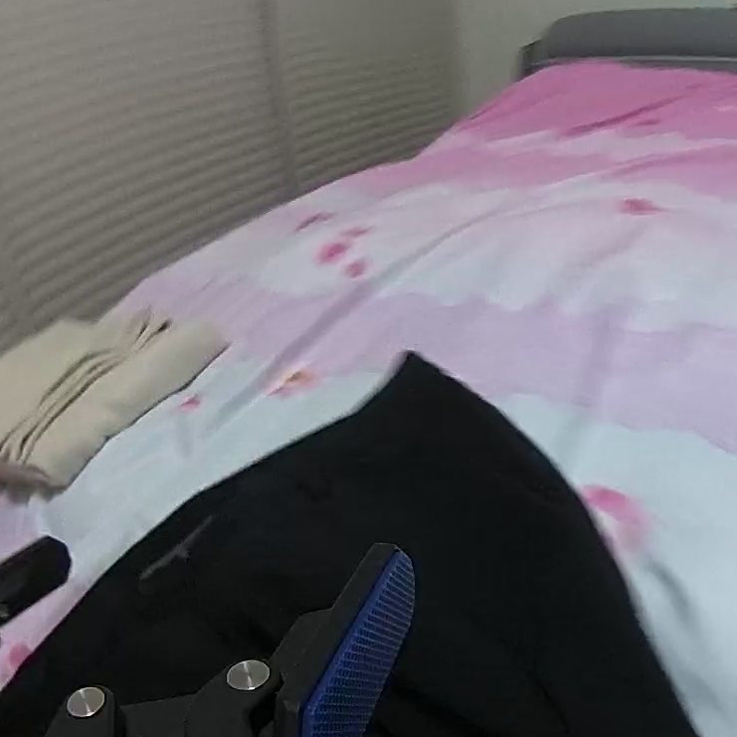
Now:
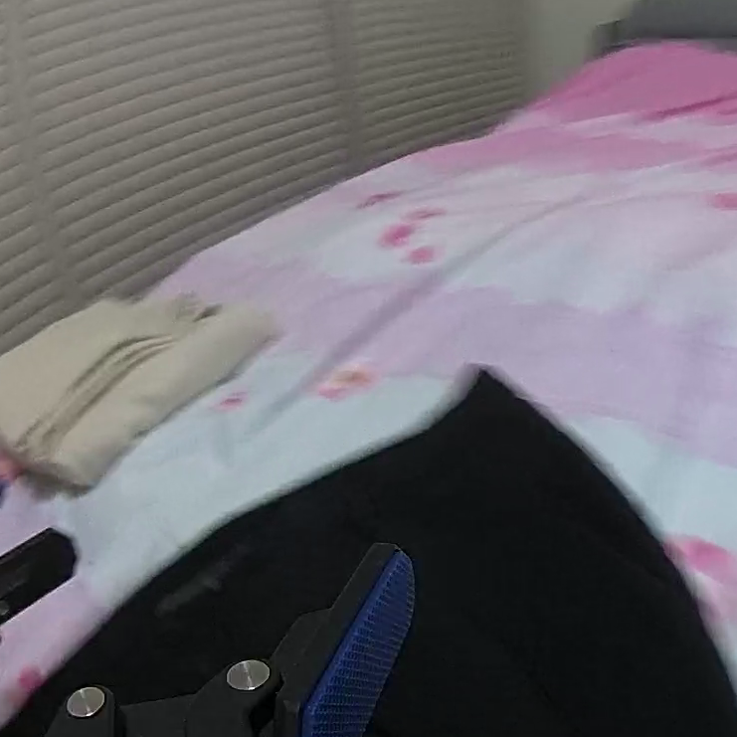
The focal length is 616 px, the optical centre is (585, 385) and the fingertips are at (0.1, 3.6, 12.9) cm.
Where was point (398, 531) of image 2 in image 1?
[344, 492]
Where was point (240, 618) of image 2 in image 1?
[213, 594]
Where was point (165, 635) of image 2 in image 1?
[145, 609]
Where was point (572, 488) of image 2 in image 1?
[503, 455]
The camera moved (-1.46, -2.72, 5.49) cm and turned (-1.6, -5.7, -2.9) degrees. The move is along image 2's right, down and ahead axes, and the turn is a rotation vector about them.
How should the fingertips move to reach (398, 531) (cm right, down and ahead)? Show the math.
In image 1: (344, 492)
Lens distortion: noticeable, but triangulation still works here
Without the rotation = (344, 492) rotated by (1.6, 5.7, 2.9) degrees = (409, 461)
Disparity in y = 461 − 531 = -70 px
Pixels from centre = 461 − 385 = 76 px
Depth = (focal length × move down − pixels from centre × move ahead) ÷ disparity = (616 × (-2.72) − 76 × 5.49) ÷ (-70) = (-1675.52 − 417.24) ÷ (-70) = -2092.76 ÷ (-70) = 29.9 cm
Right of the camera ≈ -9.6 cm
Down from the camera ≈ 7.5 cm
From the fingertips = (right, down, depth) − fingertips = (-9.6, 7.5, 29.9) − (0.1, 3.6, 12.9) = (-9.7, 3.9, 17.0) cm
Would the fingertips close on that exact spot? no
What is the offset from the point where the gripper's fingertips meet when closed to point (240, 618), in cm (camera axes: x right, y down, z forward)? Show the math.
In image 1: (213, 594)
Lens distortion: too large to triangulate
Estimated depth ≈ 25.9 cm
Right of the camera ≈ -17.4 cm
Down from the camera ≈ 11.7 cm
From the fingertips = (right, down, depth) − fingertips = (-17.4, 11.7, 25.9) − (0.1, 3.6, 12.9) = (-17.5, 8.1, 13.0) cm
Would the fingertips close on that exact spot? no
